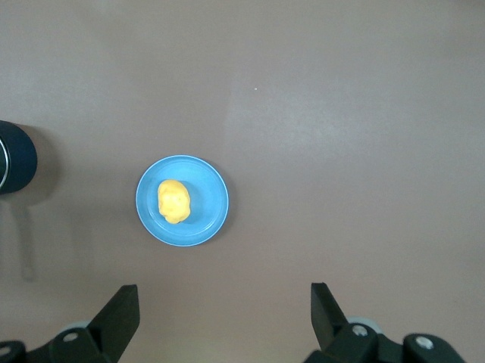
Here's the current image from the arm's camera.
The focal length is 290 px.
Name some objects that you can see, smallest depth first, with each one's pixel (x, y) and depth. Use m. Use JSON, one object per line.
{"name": "dark blue cup", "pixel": [18, 154], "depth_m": 0.573}
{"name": "yellow lemon", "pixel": [173, 198], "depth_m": 0.587}
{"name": "blue plate", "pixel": [208, 190], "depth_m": 0.629}

